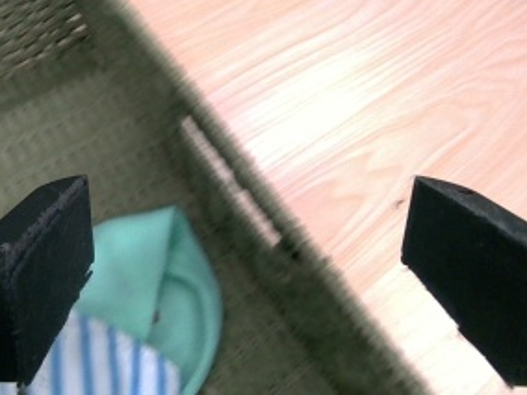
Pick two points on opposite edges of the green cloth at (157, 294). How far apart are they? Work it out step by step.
Actual size ≈ 6.8 cm
Opposite edges: (126, 333), (197, 245)
Size in the image = √((197 − 126)² + (333 − 245)²) = 113 px
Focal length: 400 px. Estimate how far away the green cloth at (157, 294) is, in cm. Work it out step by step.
Depth = focal length × actual size / size in the image = 400 × 6.8 / 113 = 24.1 cm
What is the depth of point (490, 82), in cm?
33.5
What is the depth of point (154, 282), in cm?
22.4
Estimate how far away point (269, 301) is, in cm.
25.1
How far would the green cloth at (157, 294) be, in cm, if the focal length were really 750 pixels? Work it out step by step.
Depth = focal length × actual size / size in the image = 750 × 6.8 / 113 = 45.1 cm
